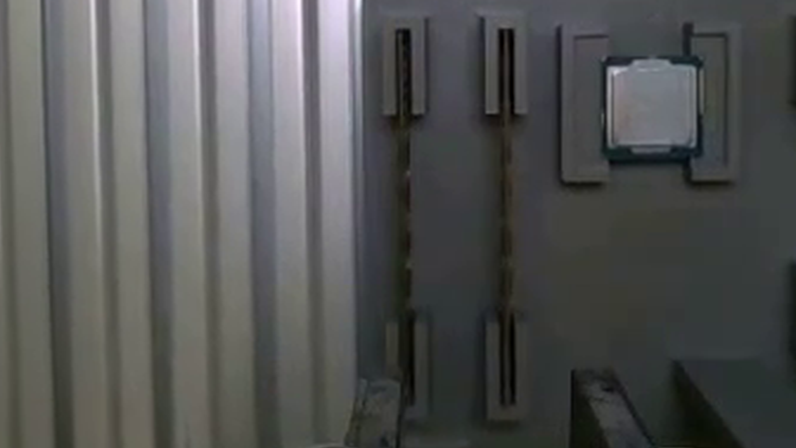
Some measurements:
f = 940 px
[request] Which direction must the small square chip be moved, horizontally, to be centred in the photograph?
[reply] left
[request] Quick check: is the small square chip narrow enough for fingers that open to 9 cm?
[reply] Yes.
